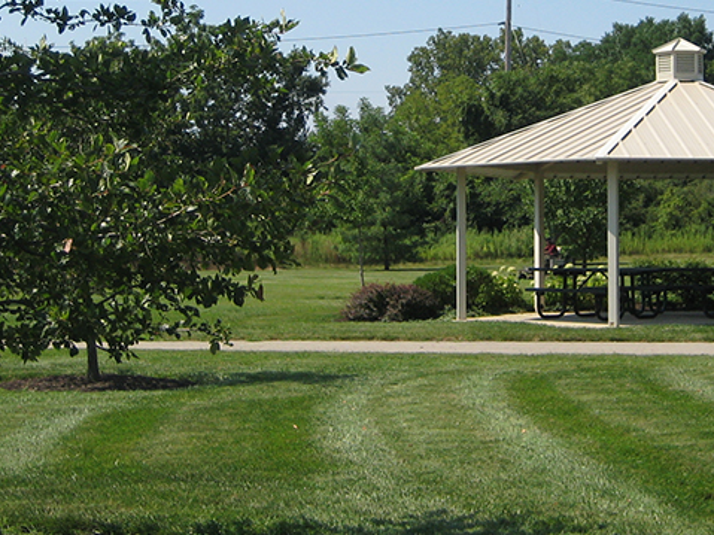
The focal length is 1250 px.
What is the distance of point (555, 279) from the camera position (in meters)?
22.0

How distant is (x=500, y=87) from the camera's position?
54679 millimetres

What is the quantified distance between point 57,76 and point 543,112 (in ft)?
170

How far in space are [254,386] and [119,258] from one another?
661cm

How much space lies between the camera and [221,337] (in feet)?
18.2

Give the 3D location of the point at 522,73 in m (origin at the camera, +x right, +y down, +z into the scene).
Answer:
(7.42, -8.71, 55.85)

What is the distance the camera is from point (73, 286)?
481 centimetres

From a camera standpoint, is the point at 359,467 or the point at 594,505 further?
the point at 359,467

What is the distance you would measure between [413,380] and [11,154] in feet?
22.6

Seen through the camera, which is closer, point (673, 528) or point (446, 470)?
point (673, 528)

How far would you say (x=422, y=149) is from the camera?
54857 millimetres

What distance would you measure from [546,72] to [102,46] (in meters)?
54.3

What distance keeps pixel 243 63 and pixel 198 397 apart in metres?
5.62

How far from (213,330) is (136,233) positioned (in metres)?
1.16

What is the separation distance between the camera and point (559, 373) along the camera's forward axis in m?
11.8

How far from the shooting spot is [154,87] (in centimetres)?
527

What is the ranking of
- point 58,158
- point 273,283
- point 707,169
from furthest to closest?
point 273,283 → point 707,169 → point 58,158

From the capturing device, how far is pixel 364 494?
6.72 m

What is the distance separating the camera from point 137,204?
15.6 ft

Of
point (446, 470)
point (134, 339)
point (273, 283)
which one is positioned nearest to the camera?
point (134, 339)

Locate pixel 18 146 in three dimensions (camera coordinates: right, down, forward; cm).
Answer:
(-132, -48, 509)

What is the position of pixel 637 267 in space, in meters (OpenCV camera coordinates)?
(4.78, 0.00, 21.05)

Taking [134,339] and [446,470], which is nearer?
[134,339]
